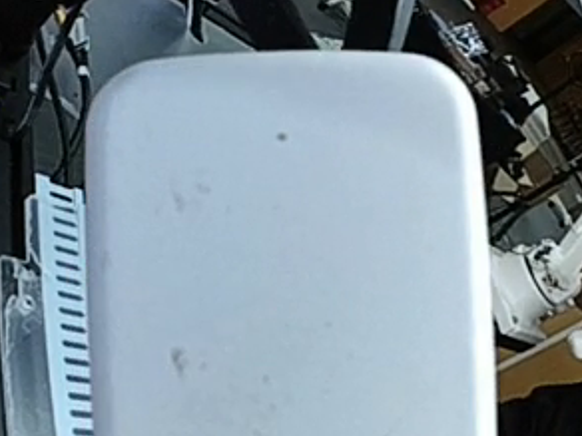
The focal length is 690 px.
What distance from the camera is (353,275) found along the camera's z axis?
8.6 cm

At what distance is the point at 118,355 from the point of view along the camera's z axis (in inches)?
3.25

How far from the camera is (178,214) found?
85 mm

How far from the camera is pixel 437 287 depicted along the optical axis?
0.283ft

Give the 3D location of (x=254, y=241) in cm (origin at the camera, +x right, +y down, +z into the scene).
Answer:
(-0.5, 0.3, 8.6)

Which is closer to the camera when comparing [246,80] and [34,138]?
[246,80]

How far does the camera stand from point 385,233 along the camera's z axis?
0.285 ft

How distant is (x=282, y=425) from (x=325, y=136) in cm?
3.7

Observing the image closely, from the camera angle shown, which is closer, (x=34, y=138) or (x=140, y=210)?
(x=140, y=210)

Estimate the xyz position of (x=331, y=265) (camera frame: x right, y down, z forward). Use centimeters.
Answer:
(0.5, 0.6, 8.6)

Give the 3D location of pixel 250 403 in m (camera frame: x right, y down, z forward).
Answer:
(-0.005, 0.023, 0.083)

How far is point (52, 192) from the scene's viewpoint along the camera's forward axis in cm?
44.2

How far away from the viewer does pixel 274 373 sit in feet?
0.273

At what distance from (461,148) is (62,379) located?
1.084ft

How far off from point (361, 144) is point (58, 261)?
1.178ft

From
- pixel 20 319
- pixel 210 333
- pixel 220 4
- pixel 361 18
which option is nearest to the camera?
pixel 210 333

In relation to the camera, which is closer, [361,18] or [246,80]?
[246,80]

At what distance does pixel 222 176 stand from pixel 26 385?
12.06 inches

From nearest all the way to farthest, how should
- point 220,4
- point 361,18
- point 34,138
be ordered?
point 361,18
point 34,138
point 220,4

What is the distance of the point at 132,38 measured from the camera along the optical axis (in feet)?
2.041

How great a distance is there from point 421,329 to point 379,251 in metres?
0.011

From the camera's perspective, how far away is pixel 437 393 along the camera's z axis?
8.4cm

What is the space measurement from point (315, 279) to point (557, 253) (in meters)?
0.934
